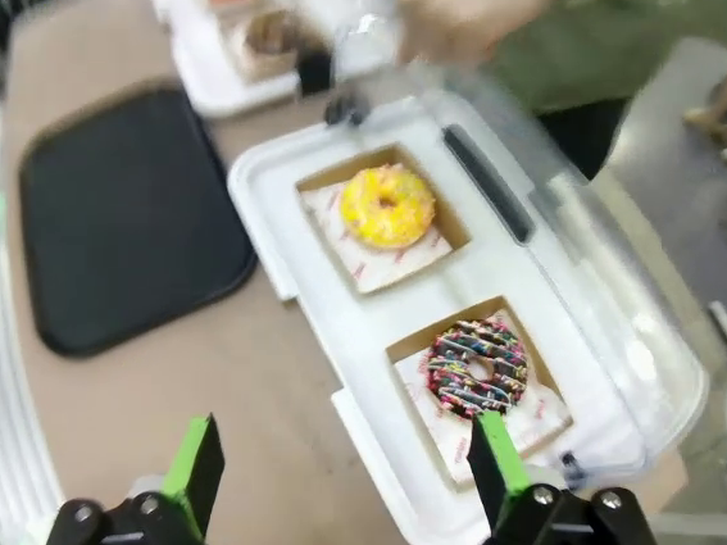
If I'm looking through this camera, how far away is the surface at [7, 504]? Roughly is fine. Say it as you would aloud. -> eighteen inches
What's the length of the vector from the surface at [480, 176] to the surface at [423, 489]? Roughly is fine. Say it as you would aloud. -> ten inches
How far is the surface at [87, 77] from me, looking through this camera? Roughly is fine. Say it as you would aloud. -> twenty-three inches
